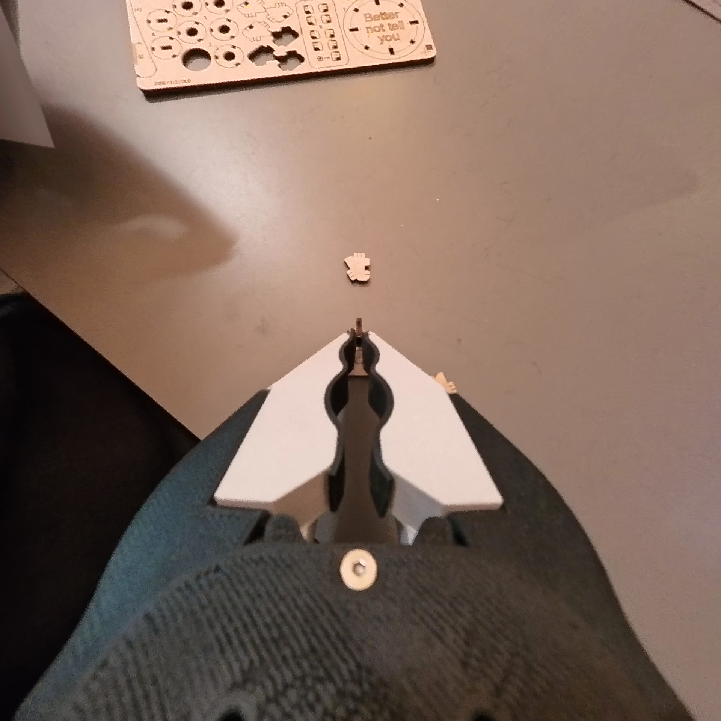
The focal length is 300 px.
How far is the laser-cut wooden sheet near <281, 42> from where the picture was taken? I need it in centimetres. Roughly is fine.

20 cm

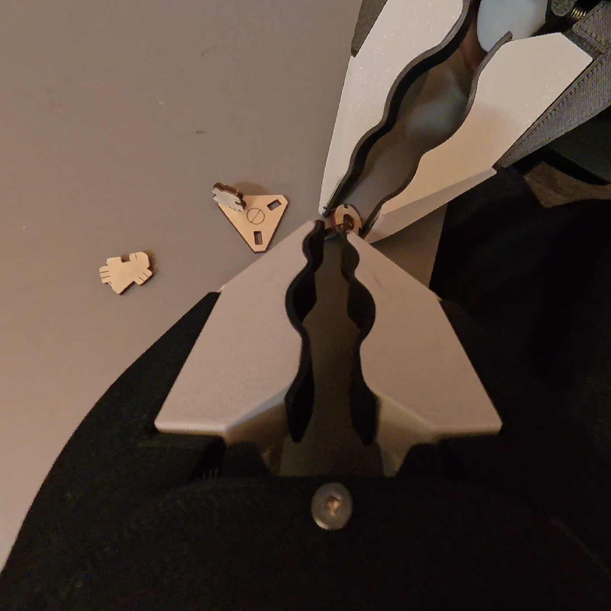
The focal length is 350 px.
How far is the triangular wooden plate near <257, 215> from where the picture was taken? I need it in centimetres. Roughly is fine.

15 cm

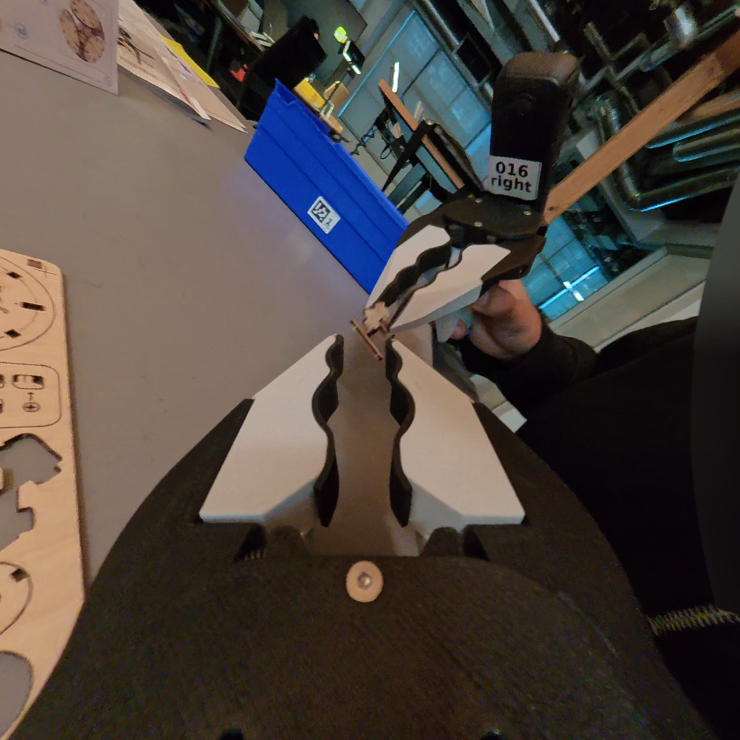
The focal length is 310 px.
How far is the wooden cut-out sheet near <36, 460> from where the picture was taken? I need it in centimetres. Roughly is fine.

10 cm

